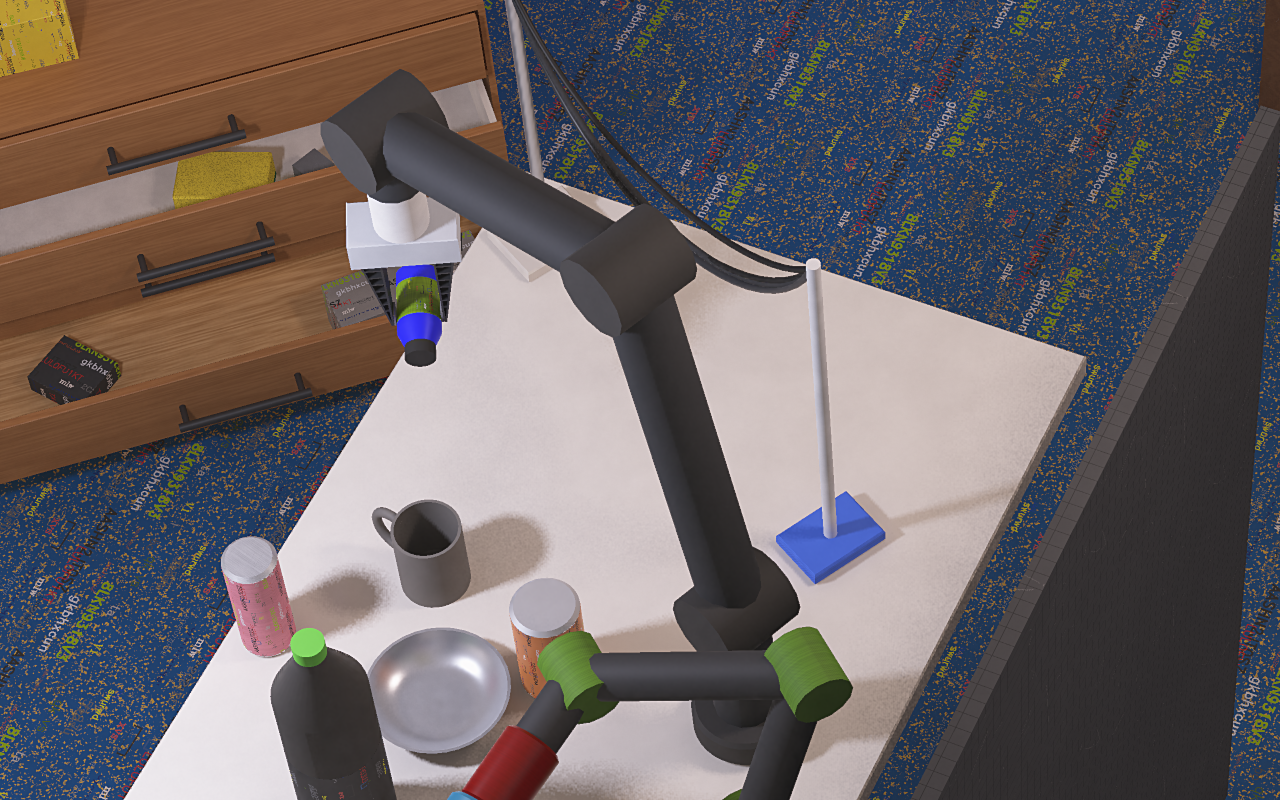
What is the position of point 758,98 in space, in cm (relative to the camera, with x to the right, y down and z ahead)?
(15.2, -38.6, 527.5)

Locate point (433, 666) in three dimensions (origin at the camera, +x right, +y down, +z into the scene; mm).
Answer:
(-196, 252, 3907)

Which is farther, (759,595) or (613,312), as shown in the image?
(759,595)

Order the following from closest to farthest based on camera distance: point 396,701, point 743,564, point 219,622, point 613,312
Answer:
point 613,312, point 743,564, point 396,701, point 219,622

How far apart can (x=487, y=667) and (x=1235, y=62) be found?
5.802ft

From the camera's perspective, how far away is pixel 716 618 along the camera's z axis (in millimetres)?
3652

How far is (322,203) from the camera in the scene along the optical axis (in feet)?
15.43

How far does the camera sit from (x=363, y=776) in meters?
3.68

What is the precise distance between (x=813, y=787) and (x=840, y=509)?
11.90 inches

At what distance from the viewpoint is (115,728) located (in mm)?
4781

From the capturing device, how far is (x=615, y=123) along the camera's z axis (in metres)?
5.27

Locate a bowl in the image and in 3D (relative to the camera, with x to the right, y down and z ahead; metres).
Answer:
[439,689], at (-0.189, 0.273, 3.893)

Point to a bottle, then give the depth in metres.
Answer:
[329,724], 3.601 metres

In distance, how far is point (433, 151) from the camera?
3552 millimetres

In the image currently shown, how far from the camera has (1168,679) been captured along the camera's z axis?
405.1 cm

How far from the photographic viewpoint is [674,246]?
340.1 centimetres

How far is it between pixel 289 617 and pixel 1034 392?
0.76 metres

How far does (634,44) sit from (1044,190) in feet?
1.91

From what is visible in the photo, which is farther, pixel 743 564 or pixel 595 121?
pixel 595 121
